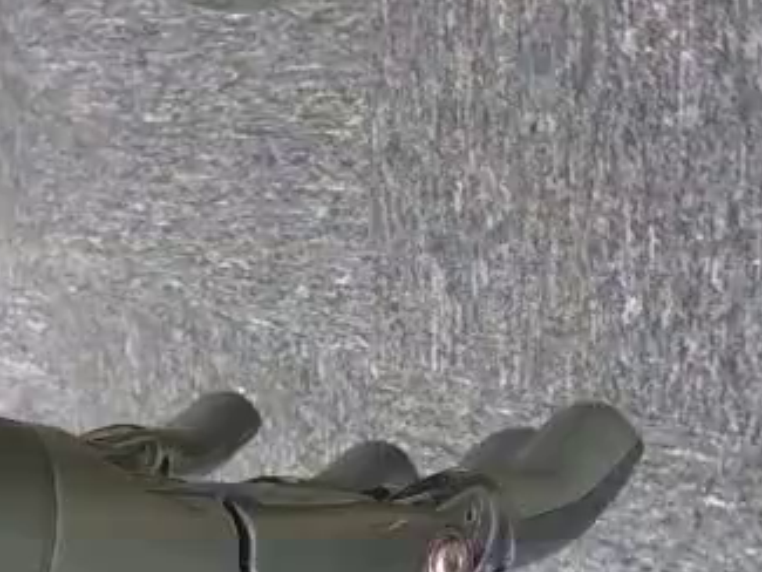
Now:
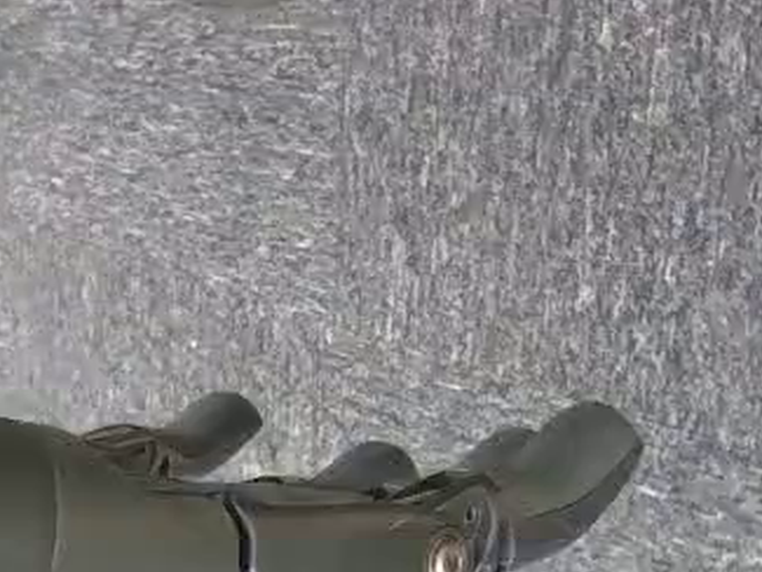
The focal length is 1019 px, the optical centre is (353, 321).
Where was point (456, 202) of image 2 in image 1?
[491, 225]
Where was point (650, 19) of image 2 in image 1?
[673, 23]
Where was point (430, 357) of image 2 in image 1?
[478, 383]
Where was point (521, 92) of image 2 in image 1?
[549, 109]
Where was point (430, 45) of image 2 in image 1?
[453, 71]
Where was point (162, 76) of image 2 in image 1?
[190, 126]
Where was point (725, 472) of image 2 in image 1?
out of view
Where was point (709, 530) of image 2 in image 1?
out of view
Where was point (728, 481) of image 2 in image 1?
out of view
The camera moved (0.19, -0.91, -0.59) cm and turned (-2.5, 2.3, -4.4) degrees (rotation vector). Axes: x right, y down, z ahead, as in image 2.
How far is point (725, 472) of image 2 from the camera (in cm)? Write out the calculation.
Same point in image 1: out of view, so can't triangulate
Depth ~ 65.2 cm
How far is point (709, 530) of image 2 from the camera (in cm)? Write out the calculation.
Same point in image 1: out of view, so can't triangulate
Depth ~ 66.8 cm
